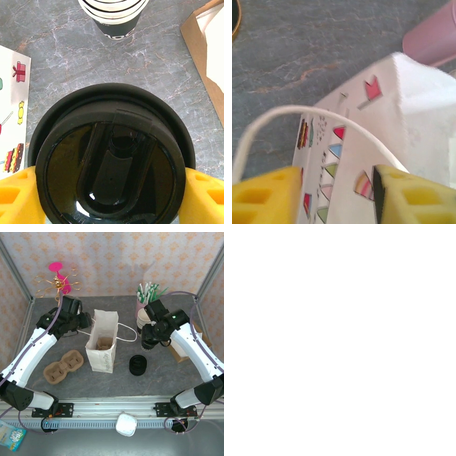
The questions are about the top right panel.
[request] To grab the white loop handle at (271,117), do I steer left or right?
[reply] Left.
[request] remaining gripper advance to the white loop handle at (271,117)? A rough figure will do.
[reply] 22 centimetres.
